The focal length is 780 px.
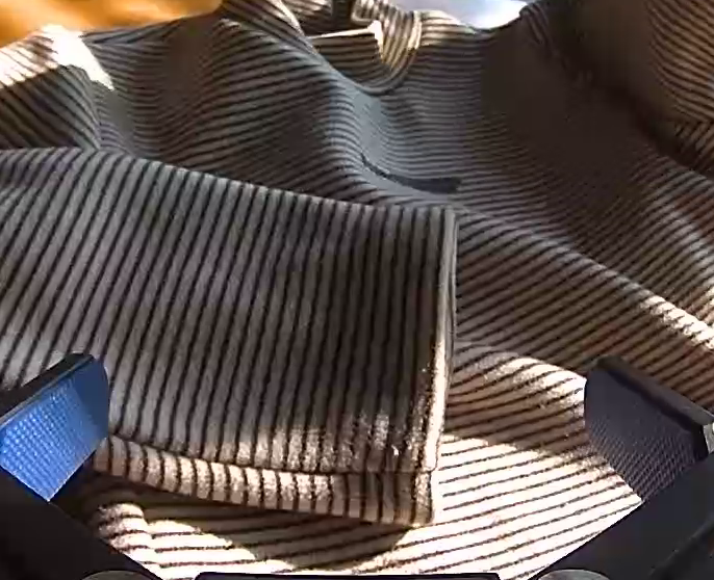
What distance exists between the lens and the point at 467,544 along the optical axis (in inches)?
7.11

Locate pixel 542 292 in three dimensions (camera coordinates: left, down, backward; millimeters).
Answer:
(-55, 1, -228)

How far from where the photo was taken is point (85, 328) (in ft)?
0.555

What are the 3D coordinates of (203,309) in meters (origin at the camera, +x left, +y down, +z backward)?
(0.037, 0.005, -0.186)

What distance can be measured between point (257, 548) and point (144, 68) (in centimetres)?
18.5

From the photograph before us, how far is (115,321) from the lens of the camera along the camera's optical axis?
17.5cm

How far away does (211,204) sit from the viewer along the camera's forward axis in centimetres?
20.2

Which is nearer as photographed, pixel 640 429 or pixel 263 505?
pixel 640 429

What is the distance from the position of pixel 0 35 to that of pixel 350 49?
0.151 m

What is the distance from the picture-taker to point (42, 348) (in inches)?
6.25

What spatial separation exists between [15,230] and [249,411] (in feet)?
0.228

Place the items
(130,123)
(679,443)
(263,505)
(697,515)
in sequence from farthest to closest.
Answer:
(130,123)
(263,505)
(679,443)
(697,515)

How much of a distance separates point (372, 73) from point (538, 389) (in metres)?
0.160

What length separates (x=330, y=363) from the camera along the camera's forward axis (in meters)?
0.187

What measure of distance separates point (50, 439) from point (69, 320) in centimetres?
5.7

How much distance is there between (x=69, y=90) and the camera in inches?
9.44

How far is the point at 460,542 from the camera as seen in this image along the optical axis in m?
0.180

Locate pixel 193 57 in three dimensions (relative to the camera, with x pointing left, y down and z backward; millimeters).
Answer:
(61, -85, -274)

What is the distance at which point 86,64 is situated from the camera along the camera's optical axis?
0.260 meters

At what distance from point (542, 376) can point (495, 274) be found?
3.6 centimetres

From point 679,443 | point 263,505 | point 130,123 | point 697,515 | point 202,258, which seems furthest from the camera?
point 130,123

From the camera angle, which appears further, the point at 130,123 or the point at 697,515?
the point at 130,123
